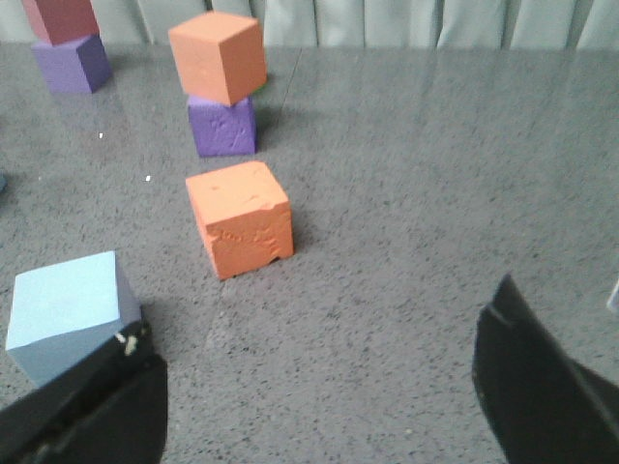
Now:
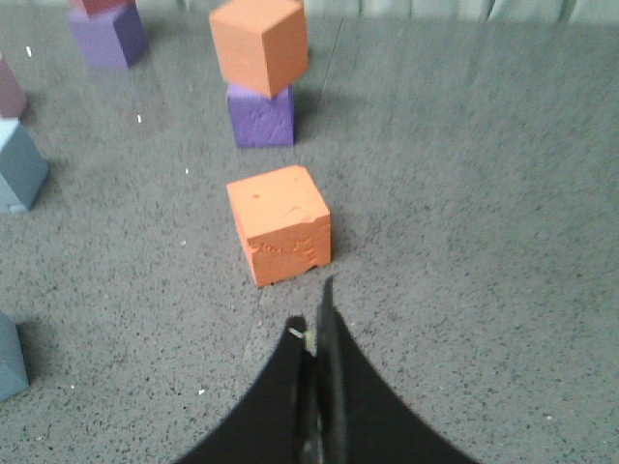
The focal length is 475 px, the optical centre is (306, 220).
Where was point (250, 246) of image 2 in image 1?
[210, 233]
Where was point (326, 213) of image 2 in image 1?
[285, 200]
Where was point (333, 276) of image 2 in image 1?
[296, 267]
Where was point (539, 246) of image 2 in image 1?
[495, 231]
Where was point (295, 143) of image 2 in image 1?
[257, 151]
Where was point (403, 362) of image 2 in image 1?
[368, 341]
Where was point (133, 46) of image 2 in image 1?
[97, 73]
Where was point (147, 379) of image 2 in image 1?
hidden
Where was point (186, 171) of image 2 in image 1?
[147, 179]
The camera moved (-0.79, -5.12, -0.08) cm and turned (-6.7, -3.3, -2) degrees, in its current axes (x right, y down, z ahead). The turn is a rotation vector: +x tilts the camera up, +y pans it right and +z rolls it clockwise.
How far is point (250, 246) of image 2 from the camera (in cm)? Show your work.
In image 1: (210, 233)
Lens distortion: small
Without the rotation = (210, 233) rotated by (6.7, 3.3, 2) degrees = (238, 175)
Shift in y = 175 − 246 = -71 px
Pixels from centre = 175 − 220 = -45 px
Depth = (focal length × move down − pixels from centre × move ahead) / shift = (475 × (-5.12) − (-45) × (-0.08)) / (-71) = (-2432 − 3.6) / (-71) = -2435.6 / (-71) = 34.3 cm
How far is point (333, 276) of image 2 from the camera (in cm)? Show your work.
In image 1: (296, 267)
Lens distortion: small
Without the rotation = (296, 267) rotated by (6.7, 3.3, 2) degrees = (323, 211)
Shift in y = 211 − 276 = -65 px
Pixels from centre = 211 − 220 = -9 px
Depth = (focal length × move down − pixels from centre × move ahead) / shift = (475 × (-5.12) − (-9) × (-0.08)) / (-65) = (-2432 − 0.72) / (-65) = -2432.72 / (-65) = 37.4 cm
